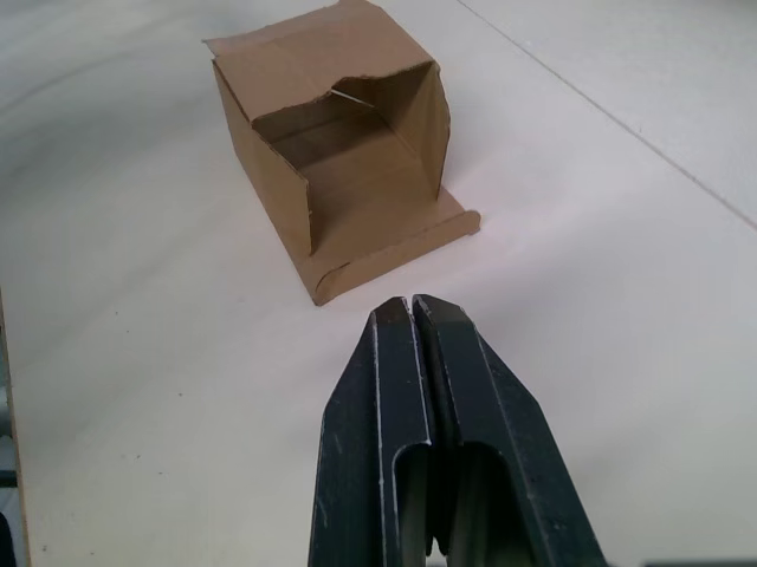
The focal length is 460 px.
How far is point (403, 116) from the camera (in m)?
0.281
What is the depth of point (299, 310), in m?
0.237
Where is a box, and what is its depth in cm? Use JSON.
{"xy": [342, 148], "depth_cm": 29.3}
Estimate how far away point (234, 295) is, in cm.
24.4
